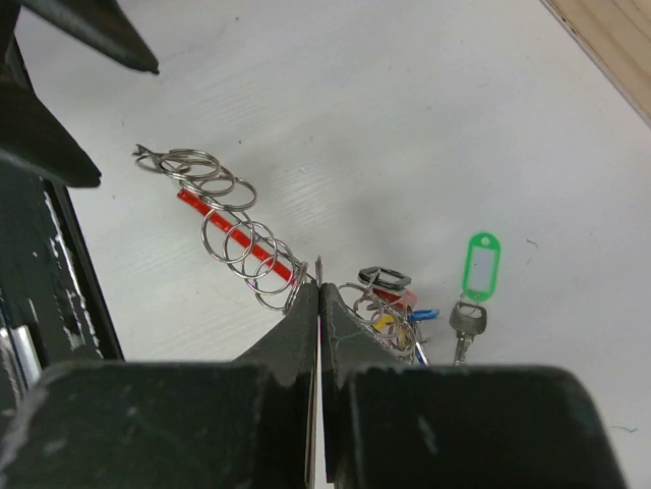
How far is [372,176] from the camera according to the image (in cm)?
29.2

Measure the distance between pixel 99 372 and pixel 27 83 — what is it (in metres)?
0.388

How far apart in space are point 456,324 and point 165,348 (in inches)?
8.25

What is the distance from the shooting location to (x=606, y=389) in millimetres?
266

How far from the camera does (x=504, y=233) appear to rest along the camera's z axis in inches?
11.08

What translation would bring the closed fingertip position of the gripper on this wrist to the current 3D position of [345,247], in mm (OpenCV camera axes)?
(16, -16, 138)

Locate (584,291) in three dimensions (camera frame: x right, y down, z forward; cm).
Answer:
(18.0, 3.2, 27.4)

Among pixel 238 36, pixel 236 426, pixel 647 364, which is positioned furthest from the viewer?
pixel 238 36

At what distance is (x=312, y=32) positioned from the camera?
30.7 centimetres

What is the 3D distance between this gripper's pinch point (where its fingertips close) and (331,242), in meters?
0.141

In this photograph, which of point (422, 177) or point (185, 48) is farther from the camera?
point (185, 48)

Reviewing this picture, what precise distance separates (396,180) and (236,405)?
27.2cm

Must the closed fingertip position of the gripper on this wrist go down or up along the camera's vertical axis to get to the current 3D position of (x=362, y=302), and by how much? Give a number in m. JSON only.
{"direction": "down", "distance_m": 0.022}

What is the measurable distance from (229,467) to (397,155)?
0.282 meters

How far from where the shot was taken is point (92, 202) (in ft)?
0.998

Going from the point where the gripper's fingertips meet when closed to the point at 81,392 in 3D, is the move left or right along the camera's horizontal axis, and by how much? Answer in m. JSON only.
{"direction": "left", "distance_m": 0.018}

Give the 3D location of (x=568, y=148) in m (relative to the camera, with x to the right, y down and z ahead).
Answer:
(0.176, -0.071, 0.285)

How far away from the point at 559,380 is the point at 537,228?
0.921 feet

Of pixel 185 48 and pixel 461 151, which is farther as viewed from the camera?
pixel 185 48

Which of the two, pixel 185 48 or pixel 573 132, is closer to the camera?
pixel 573 132

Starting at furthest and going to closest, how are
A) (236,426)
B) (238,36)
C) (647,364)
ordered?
1. (238,36)
2. (647,364)
3. (236,426)

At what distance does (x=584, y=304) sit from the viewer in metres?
0.273

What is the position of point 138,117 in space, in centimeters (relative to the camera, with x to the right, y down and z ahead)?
(-14.6, -10.0, 30.9)

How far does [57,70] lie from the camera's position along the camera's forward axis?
1.042 ft

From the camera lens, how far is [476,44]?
0.297 m

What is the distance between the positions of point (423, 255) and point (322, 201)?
0.270 ft

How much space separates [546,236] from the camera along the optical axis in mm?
279
